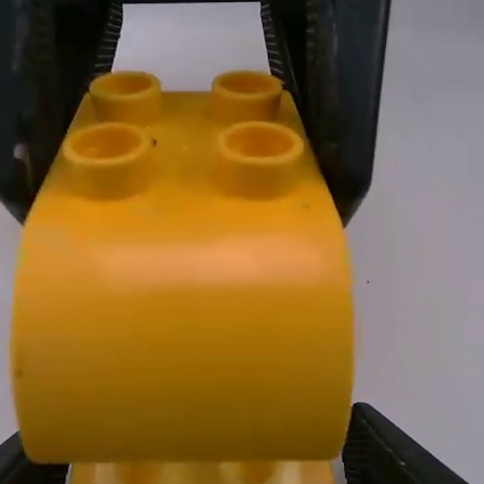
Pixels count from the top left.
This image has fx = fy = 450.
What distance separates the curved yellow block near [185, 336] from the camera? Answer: 4.2 centimeters
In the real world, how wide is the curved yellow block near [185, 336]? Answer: 3.2 centimeters
